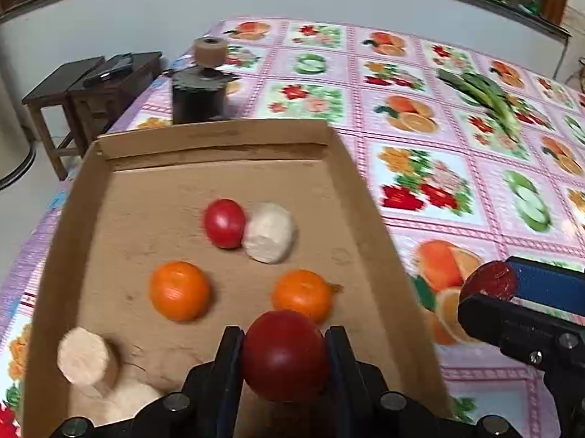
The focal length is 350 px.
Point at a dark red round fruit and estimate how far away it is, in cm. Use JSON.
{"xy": [283, 351], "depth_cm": 10.3}
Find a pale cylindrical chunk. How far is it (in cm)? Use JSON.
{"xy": [88, 361], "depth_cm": 15.2}
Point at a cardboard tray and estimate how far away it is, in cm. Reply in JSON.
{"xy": [143, 188], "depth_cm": 26.4}
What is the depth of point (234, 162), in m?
0.290
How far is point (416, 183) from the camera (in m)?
0.295
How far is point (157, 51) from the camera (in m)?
1.260
